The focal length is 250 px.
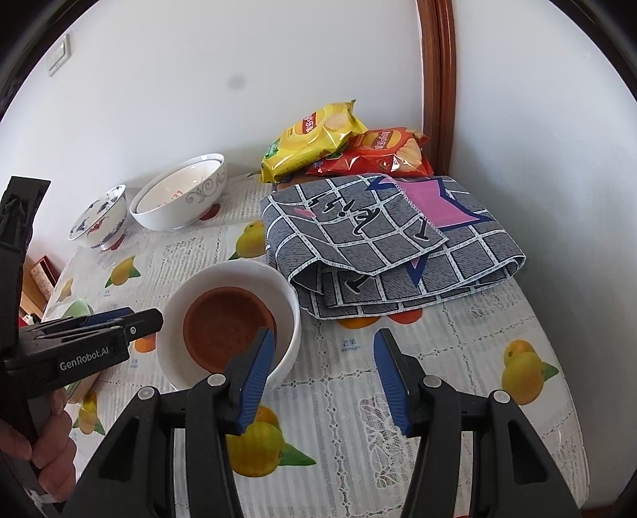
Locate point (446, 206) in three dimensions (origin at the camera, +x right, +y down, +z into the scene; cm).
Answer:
(14.4, -7.7, 25.5)

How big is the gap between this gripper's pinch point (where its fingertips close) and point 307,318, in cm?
10.0

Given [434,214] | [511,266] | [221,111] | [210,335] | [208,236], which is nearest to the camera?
[210,335]

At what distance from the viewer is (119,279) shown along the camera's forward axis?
300 millimetres

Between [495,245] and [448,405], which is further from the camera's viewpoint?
[495,245]

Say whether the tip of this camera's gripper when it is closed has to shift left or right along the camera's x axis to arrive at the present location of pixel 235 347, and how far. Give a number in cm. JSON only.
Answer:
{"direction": "left", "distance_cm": 7.2}

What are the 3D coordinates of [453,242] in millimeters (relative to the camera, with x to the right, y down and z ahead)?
(136, -32, 230)

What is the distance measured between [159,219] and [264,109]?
290 mm

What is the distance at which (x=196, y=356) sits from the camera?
15.9cm

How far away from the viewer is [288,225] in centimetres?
22.1

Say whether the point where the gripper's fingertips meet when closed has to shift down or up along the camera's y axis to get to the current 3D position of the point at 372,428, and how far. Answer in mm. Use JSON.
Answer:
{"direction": "down", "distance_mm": 83}

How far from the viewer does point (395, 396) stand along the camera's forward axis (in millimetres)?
77

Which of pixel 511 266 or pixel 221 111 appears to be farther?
pixel 221 111

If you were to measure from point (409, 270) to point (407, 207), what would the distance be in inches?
3.26

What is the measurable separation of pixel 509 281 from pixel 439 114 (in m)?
0.398

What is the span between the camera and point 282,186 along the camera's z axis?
0.378 meters

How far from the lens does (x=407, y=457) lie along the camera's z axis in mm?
137

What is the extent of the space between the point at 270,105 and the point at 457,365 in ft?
1.684

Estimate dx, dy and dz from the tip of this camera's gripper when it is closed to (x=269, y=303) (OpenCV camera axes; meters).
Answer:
(-0.045, -0.011, 0.066)

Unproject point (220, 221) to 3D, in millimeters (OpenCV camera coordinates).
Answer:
(-163, -80, 358)

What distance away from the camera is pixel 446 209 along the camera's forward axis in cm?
25.3

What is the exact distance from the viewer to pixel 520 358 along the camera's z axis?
0.546 ft

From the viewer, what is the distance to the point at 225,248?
1.021 ft

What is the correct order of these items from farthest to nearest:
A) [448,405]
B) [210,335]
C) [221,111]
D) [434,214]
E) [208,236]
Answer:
[221,111]
[208,236]
[434,214]
[210,335]
[448,405]

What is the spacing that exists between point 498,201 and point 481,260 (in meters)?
0.258

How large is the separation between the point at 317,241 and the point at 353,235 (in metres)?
0.054

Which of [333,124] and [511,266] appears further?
[333,124]
